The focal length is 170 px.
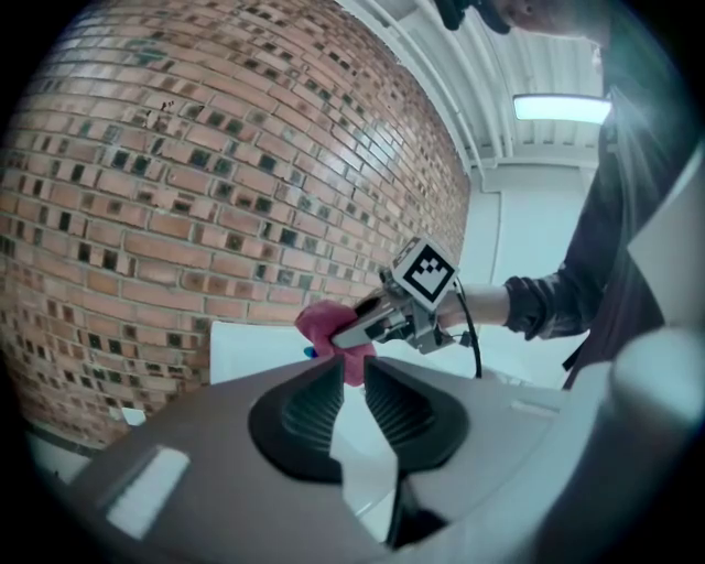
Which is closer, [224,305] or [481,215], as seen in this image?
[224,305]

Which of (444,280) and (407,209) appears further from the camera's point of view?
(407,209)

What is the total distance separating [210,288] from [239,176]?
0.31 meters

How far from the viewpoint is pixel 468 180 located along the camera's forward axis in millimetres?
1529

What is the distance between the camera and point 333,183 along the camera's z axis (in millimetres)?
535

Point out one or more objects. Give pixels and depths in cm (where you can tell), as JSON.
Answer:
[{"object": "cloth", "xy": [327, 326], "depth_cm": 22.3}, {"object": "blue cap", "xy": [312, 354]}]

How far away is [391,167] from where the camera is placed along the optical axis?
0.70 m

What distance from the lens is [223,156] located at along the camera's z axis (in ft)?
1.01

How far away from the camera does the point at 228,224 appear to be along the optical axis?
36.5 centimetres

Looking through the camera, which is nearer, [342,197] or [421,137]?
[342,197]

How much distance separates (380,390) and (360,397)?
0.40 m

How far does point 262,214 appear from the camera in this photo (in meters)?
0.42

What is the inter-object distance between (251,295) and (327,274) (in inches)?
10.56

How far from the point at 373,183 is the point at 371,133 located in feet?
0.76

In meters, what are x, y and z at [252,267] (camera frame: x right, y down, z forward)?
(-0.291, -0.030, 0.431)

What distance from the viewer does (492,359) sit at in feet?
3.29

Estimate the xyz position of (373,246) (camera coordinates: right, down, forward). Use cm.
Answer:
(8.6, -14.0, 73.0)

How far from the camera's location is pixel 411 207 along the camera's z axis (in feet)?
2.83
